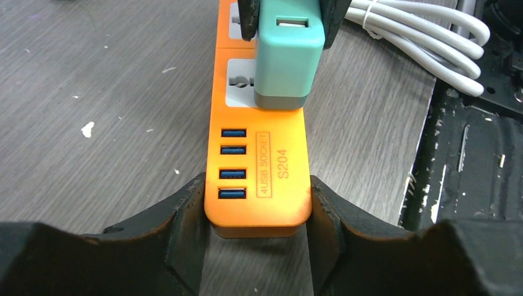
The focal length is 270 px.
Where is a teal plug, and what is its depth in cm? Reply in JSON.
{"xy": [291, 33], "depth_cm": 9.9}
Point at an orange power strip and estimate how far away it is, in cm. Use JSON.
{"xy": [258, 203], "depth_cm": 11.7}
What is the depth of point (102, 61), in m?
0.184
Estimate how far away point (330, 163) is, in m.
0.165
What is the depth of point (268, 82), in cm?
11.6
